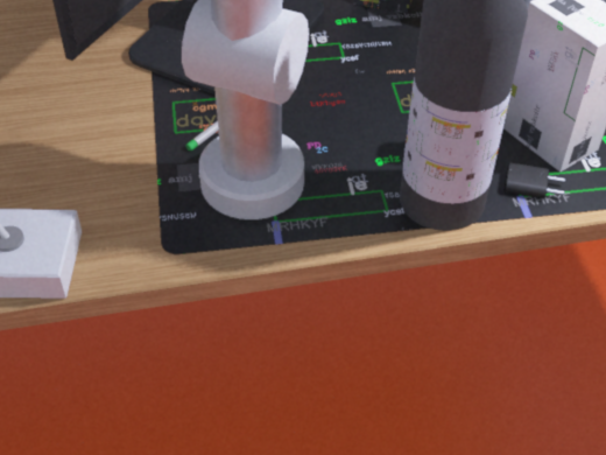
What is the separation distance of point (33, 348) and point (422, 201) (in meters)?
1.005

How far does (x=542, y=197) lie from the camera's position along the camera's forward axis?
3.075 ft

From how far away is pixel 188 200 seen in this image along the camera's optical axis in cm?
93.8

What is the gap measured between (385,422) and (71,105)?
811mm

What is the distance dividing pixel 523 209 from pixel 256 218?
0.896 feet

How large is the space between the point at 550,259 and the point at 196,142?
3.392ft

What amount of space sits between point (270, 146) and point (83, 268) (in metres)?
0.215

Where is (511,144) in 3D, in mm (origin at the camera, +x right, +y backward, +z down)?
(228, -999, -91)

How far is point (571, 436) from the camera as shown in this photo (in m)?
1.544

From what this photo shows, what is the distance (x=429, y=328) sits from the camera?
1694mm

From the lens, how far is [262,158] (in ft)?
2.912

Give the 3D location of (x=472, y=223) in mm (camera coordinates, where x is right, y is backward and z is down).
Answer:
(171, -918, -4)

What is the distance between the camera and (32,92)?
3.451 ft

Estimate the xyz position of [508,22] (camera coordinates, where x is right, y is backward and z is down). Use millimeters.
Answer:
(167, -742, -166)

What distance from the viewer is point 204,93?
3.453 ft

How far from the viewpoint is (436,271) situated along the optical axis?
178.6cm

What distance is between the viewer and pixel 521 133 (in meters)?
0.994

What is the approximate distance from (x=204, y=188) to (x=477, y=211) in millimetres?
275
